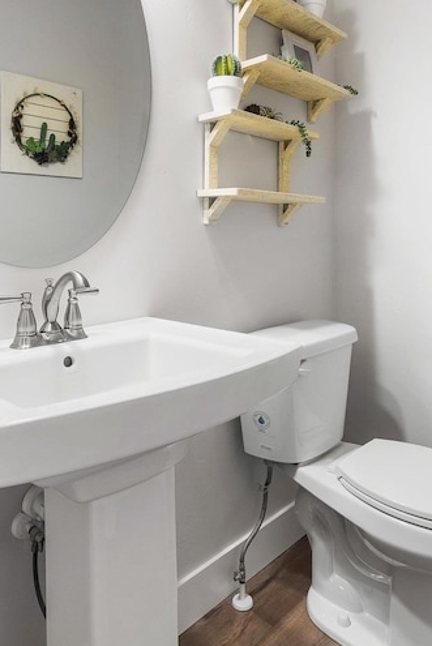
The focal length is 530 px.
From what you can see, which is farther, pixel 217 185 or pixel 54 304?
pixel 217 185

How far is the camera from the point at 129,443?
0.70 m

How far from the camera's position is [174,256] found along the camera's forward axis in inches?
54.1

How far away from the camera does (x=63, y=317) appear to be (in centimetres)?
114

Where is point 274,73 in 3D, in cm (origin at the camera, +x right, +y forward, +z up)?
(17, 143, 73)

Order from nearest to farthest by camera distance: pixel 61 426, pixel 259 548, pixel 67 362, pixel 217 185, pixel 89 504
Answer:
pixel 61 426
pixel 89 504
pixel 67 362
pixel 217 185
pixel 259 548

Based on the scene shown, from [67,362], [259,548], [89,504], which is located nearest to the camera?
[89,504]

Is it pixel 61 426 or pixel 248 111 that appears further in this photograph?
pixel 248 111

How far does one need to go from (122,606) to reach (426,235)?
140cm

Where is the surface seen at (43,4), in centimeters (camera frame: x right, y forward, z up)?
(-37, 103, 68)

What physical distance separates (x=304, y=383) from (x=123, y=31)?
3.37 feet

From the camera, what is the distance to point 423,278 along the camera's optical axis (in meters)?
1.76

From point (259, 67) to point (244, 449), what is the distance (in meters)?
1.11

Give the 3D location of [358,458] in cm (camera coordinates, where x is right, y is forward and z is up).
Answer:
(37, 145, -34)

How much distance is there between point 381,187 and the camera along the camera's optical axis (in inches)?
71.2

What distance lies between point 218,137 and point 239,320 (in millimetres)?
546

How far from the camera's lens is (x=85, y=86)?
112 cm

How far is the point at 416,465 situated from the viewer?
141cm

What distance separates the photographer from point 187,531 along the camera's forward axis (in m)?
1.51

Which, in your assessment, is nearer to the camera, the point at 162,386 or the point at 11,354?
the point at 162,386

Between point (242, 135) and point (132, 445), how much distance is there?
1104mm

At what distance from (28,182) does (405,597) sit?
4.20ft

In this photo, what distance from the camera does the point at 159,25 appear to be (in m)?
1.25
